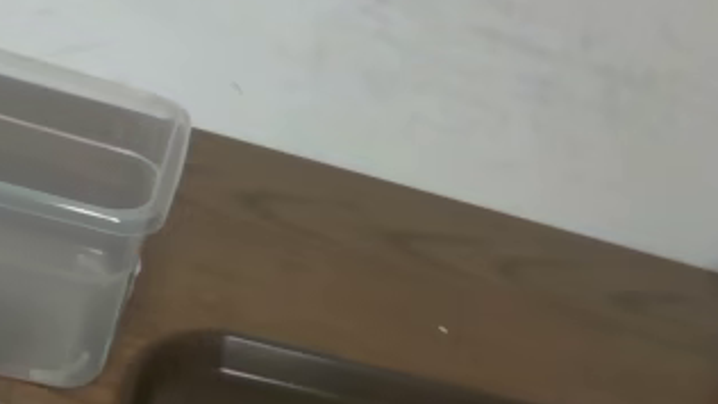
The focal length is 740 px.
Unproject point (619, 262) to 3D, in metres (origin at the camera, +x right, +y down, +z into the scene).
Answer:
(0.226, 0.054, 0.675)

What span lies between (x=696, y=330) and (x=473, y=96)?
255 millimetres

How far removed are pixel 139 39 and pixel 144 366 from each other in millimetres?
325

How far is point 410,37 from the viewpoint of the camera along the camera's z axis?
603 mm

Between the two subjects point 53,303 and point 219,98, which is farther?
point 219,98

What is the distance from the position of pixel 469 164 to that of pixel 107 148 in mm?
359

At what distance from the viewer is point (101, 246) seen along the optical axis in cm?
27.0

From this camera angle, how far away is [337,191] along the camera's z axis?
1.952 feet

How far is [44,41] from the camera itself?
56.7cm

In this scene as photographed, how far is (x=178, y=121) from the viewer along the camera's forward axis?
0.364 m

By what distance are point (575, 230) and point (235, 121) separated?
326 millimetres

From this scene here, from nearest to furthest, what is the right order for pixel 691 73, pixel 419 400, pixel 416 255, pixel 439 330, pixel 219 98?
pixel 419 400
pixel 439 330
pixel 416 255
pixel 219 98
pixel 691 73

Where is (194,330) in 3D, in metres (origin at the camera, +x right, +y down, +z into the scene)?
(-0.087, 0.068, 0.380)

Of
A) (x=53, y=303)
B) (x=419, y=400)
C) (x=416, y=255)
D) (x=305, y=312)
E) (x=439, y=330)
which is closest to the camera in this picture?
(x=53, y=303)

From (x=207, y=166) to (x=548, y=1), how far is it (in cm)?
29.2

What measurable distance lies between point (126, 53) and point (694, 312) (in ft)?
1.662

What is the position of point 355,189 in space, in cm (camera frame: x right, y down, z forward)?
(-0.5, -0.9, 61.0)

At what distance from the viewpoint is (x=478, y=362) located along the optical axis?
452 mm

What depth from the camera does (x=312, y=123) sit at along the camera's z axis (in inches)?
24.62

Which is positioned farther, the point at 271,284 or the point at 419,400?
the point at 271,284

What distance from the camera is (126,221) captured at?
268mm

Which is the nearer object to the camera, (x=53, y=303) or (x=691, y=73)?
(x=53, y=303)

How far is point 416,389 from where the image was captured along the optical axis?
1.289 feet
